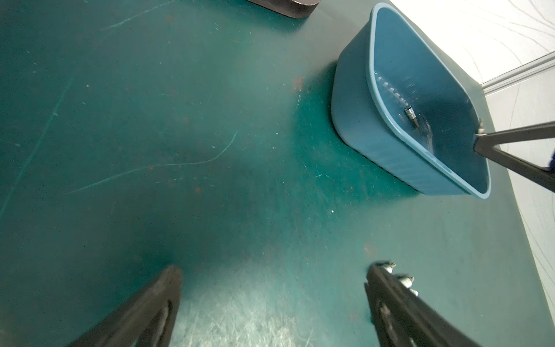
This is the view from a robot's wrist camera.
Q1. Tell me the up/down offset of the blue storage box located at (392,76) relative to the end effector's line of sight in the wrist image. Use centimeters. Use a full sentence.
A1. The up/down move of the end effector in its own frame that lines it up with the blue storage box located at (392,76) is 7.3cm up.

Q2. How far left/right must the TCP travel to sit in line with the blue storage box located at (392,76) (centimeters)? Use a full sentence.
A2. The left/right displacement of the blue storage box located at (392,76) relative to the tool tip is 17.0cm right.

Q3. what is distance of the blue storage box located at (392,76) to the camera
Use centimeters. Use a full sentence.
A3. Seen from the camera, the blue storage box located at (392,76) lies at a depth of 28.2cm.

